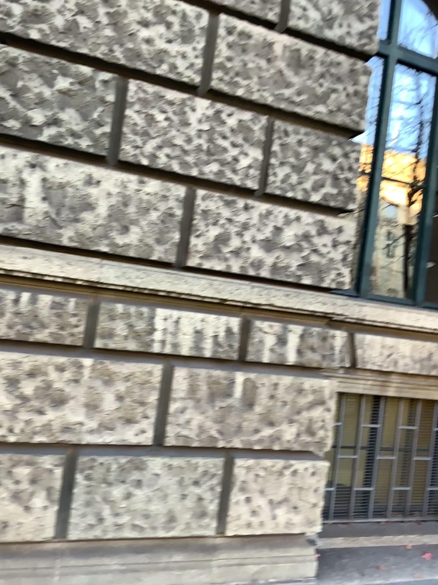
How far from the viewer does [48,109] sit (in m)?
2.51

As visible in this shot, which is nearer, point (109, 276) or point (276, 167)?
point (109, 276)

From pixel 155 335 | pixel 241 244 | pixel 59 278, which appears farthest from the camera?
pixel 241 244

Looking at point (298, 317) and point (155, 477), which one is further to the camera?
point (298, 317)

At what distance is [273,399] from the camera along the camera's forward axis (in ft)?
9.58

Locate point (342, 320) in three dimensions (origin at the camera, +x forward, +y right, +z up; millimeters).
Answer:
(3162, 810, -220)

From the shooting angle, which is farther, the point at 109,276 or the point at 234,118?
the point at 234,118

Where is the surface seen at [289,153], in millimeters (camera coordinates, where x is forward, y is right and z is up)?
(2949, 436, 809)

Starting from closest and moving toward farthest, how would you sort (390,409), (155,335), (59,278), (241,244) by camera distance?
1. (59,278)
2. (155,335)
3. (241,244)
4. (390,409)

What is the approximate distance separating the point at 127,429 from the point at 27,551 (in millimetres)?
786

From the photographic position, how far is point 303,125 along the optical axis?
298 centimetres

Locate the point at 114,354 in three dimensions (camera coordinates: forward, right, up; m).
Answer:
(2.62, -0.56, -0.37)

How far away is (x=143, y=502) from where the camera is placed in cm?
267

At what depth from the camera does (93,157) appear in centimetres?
259

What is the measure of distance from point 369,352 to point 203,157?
1.85 metres

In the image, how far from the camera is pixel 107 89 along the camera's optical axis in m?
2.61

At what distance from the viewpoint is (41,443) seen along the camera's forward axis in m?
2.50

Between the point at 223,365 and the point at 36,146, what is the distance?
5.15 feet

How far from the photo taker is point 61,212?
2516 millimetres

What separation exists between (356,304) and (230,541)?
1648 mm

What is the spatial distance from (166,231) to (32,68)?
1069 mm

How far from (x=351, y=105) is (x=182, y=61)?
1.12m

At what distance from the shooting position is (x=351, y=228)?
3.09 meters
